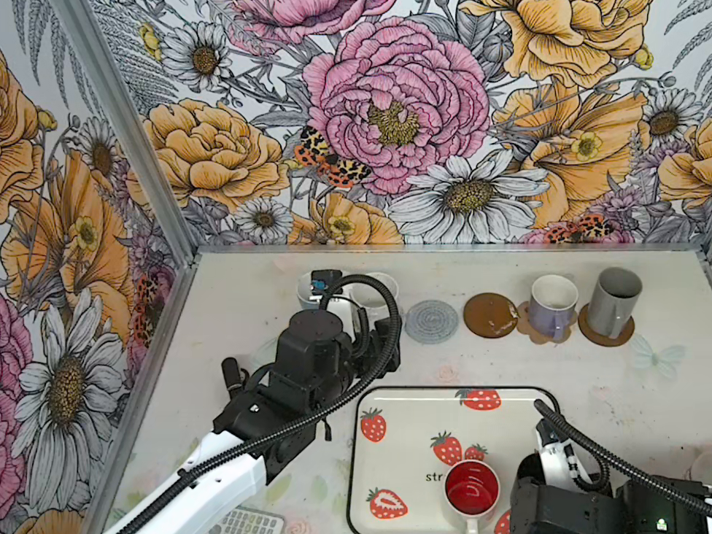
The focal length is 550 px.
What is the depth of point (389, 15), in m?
0.906
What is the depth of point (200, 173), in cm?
113.7
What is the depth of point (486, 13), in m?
0.907
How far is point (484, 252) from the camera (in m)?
1.280
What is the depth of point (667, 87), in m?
1.005
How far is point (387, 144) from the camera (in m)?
1.087
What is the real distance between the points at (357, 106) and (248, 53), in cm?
20.5
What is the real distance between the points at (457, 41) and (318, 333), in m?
0.622
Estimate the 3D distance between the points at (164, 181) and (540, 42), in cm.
78.3
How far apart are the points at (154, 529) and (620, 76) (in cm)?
97.1
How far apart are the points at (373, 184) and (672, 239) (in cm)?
70.4
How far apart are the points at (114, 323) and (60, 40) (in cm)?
46.8
